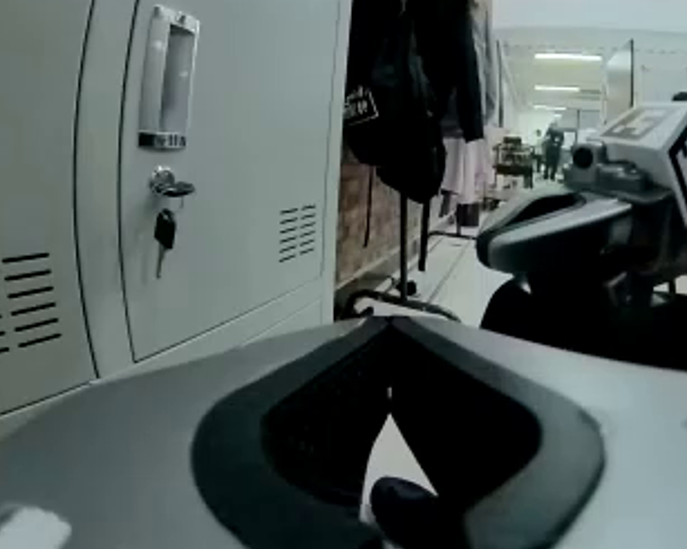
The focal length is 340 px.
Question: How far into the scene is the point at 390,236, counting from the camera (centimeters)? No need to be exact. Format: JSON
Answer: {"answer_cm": 185}

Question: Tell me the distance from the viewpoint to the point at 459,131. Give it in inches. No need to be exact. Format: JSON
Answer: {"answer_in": 40}

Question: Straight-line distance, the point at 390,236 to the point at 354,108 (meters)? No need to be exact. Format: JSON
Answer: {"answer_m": 1.11}

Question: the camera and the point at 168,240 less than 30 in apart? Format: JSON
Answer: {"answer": true}

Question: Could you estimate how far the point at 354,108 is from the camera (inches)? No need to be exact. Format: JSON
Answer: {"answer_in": 31}

